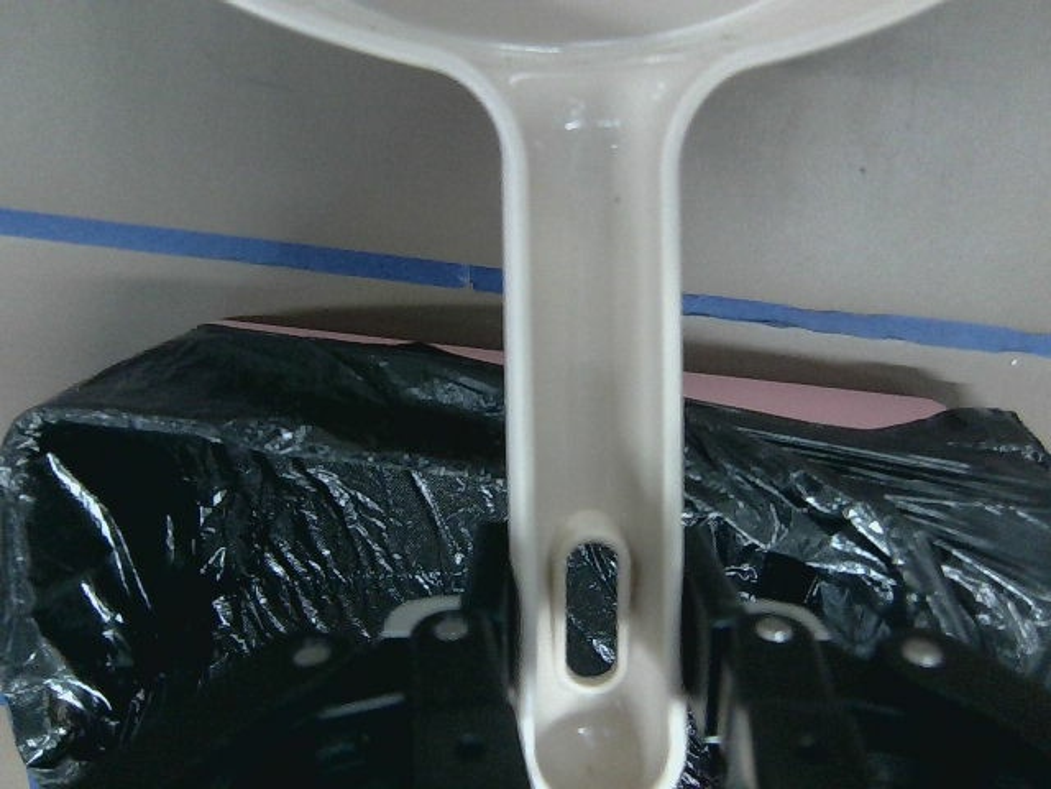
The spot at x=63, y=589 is 7 cm above the table.
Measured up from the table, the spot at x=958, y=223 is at 0 cm.
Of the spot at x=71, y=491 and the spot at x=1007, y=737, the spot at x=1007, y=737 is higher.
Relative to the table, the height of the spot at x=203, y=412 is 8 cm.
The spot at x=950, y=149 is 0 cm above the table.
